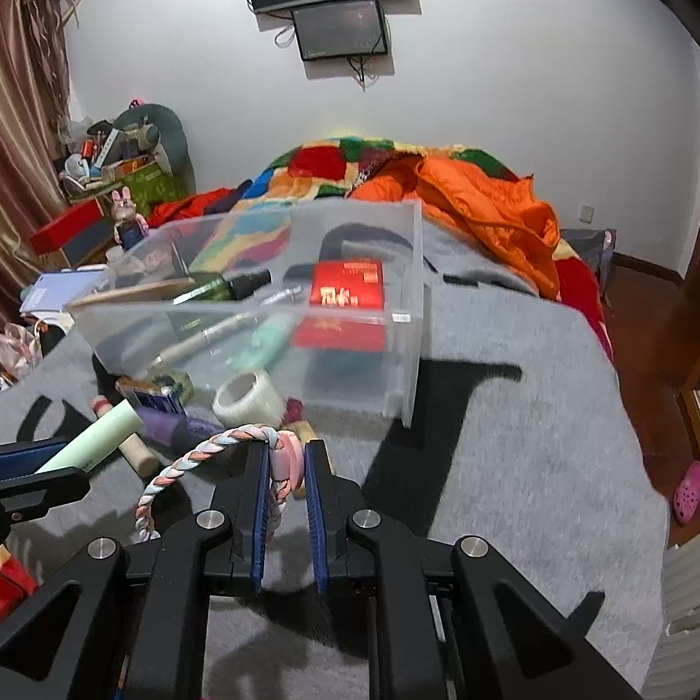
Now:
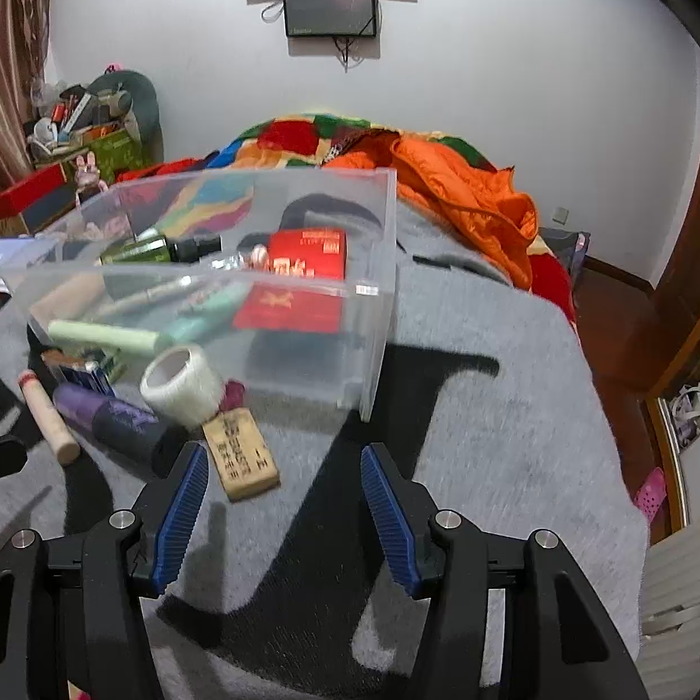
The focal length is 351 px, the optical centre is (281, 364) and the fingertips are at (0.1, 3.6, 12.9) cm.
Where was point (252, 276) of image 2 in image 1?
[303, 310]
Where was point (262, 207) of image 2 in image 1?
[301, 237]
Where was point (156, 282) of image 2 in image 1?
[217, 317]
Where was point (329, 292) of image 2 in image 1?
[371, 321]
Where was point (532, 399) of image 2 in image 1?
[553, 398]
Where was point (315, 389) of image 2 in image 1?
[362, 402]
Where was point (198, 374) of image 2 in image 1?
[264, 393]
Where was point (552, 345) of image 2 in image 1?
[572, 348]
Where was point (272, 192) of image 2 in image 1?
[309, 223]
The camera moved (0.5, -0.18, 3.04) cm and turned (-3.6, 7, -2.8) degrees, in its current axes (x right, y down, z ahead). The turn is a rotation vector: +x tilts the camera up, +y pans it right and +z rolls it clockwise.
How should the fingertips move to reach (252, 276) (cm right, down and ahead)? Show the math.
Same point in image 1: (303, 310)
Lens distortion: too large to triangulate
Depth ≈ 13.1 cm
Right of the camera = (x − centre x) × depth ÷ focal length = (252 − 281) × 13.1 ÷ 351 = -1.1 cm
Down from the camera = (y − centre y) × depth ÷ focal length = (276 − 364) × 13.1 ÷ 351 = -3.3 cm
Offset = (right, down, depth) − fingertips = (-1.1, -3.3, 13.1) − (0.1, 3.6, 12.9) = (-1.2, -6.9, 0.2) cm
Between the fingers? no
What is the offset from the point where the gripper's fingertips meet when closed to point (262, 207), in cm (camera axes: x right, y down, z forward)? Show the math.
Same point in image 1: (301, 237)
Lens distortion: small
With the camera's turn undone = (301, 237) rotated by (3.6, -7, 2.8) degrees = (265, 212)
Disparity in y = 212 − 207 = 5 px, too small to triangulate
Depth ≈ 26.7 cm
Right of the camera ≈ -1.5 cm
Down from the camera ≈ -12.9 cm
Offset = (right, down, depth) − fingertips = (-1.5, -12.9, 26.7) − (0.1, 3.6, 12.9) = (-1.6, -16.5, 13.8) cm
Between the fingers? no
